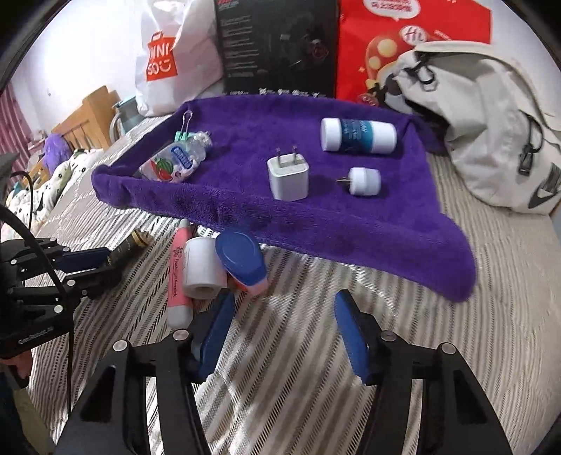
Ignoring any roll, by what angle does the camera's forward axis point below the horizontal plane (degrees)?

51

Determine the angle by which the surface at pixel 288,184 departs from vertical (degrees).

1

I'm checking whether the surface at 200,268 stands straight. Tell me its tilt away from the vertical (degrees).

78

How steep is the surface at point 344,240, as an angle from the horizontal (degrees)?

84

